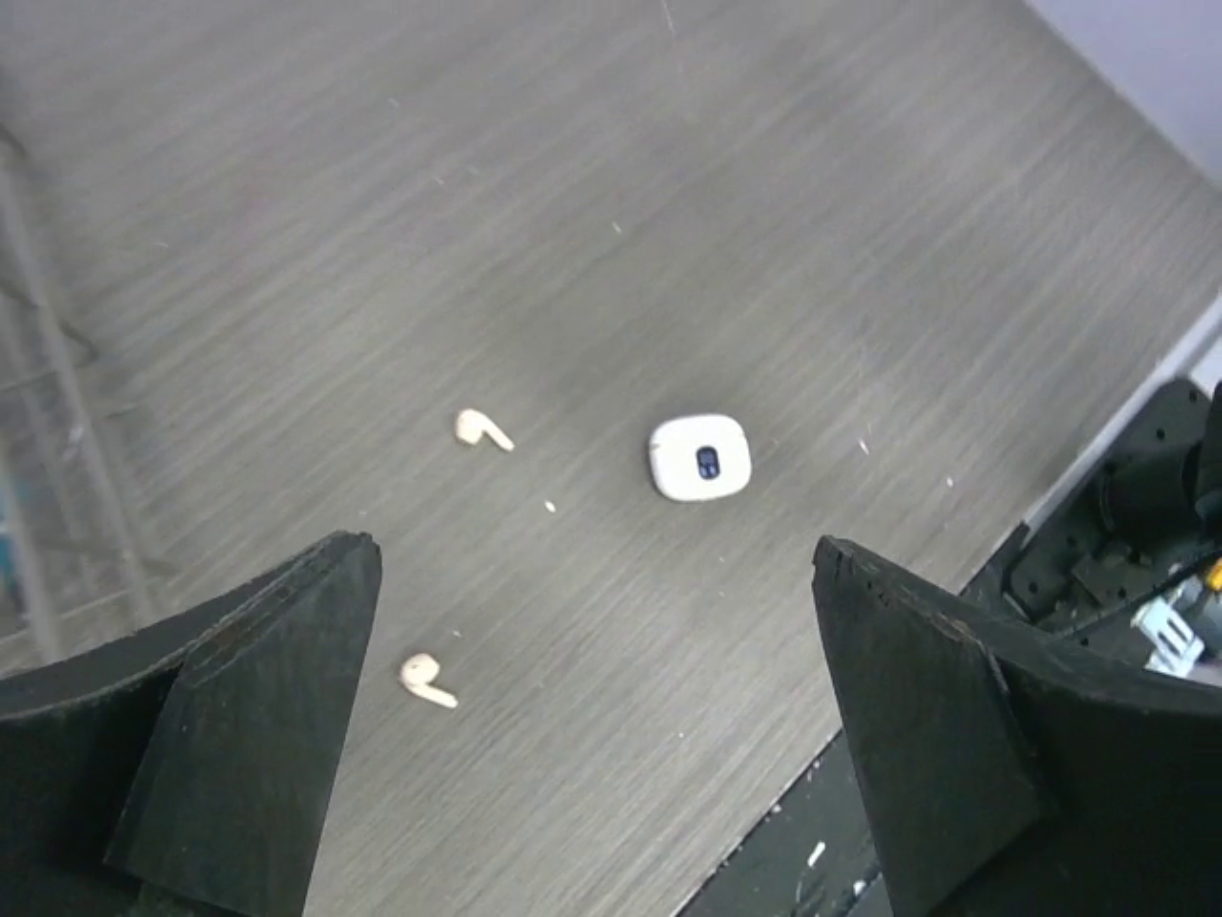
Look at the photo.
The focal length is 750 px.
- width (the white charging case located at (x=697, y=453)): 0.052 m
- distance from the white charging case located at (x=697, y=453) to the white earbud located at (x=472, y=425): 0.119 m
